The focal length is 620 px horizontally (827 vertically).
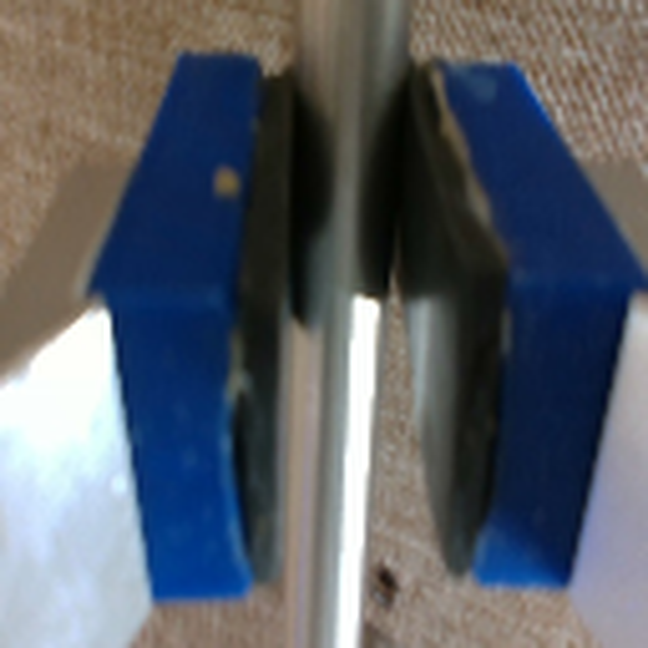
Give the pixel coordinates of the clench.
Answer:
[336, 534]

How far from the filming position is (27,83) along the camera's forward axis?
0.279 meters

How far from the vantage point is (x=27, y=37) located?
0.884ft
